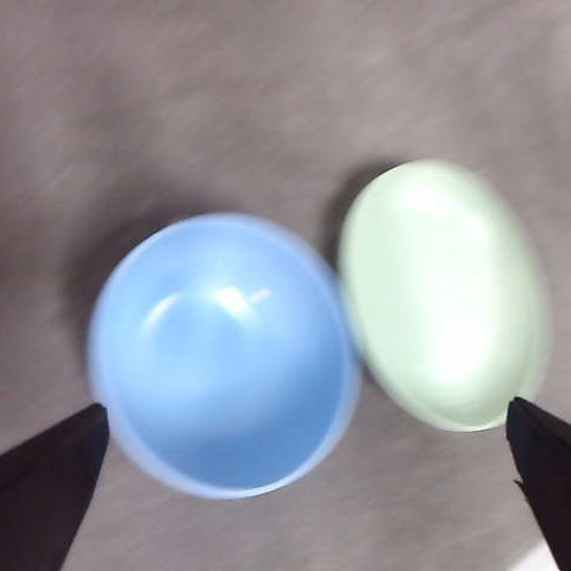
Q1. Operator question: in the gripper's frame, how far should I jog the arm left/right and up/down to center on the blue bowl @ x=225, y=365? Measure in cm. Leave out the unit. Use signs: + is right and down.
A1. (-5.0, 8.3)

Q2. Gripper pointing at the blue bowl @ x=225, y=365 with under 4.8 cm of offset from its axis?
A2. no

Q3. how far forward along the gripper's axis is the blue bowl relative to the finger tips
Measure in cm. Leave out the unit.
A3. 17.3

